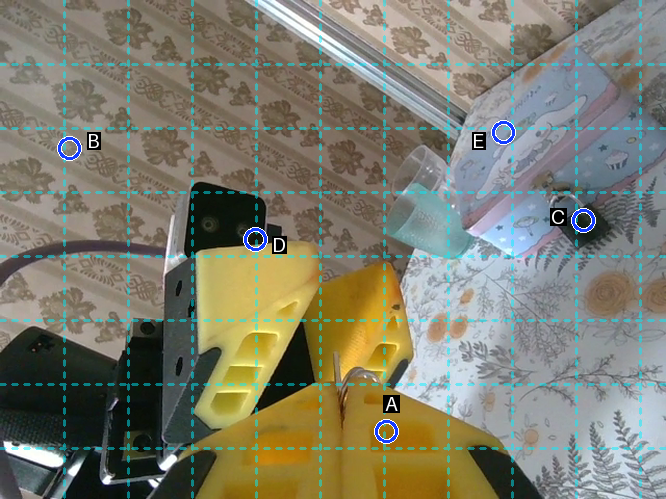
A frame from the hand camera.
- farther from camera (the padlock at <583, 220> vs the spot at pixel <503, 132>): The spot at pixel <503, 132>.
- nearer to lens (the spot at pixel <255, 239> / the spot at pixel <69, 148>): The spot at pixel <255, 239>.
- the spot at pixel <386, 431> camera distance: 2.8 inches.
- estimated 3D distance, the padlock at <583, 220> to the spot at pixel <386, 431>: 13.8 inches.
